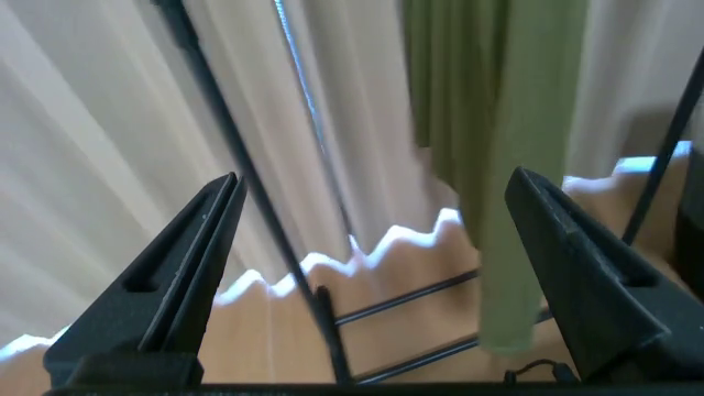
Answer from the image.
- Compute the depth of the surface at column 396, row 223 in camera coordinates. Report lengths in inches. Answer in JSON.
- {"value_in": 40.3}
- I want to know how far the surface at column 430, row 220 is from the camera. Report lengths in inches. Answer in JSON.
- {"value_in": 40.0}
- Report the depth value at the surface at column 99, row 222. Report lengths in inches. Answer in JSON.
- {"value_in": 31.2}
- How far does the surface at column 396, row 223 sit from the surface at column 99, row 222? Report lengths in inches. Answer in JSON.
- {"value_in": 28.8}
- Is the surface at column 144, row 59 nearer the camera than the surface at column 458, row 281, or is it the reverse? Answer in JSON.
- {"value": "surface at column 144, row 59"}
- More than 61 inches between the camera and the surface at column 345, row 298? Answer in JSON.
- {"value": false}
